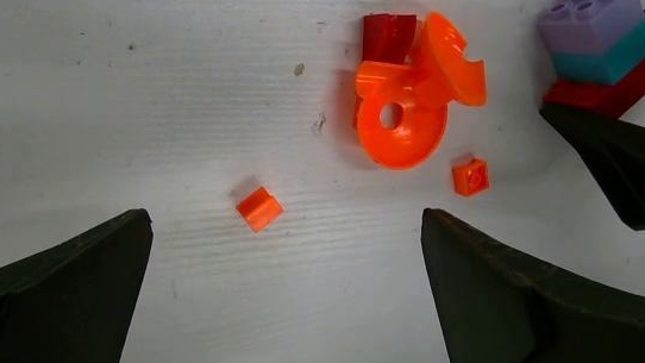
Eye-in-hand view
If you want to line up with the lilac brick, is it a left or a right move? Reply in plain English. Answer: For the lilac brick, it's right.
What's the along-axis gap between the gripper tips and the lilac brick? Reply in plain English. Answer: Around 4.5 inches to go.
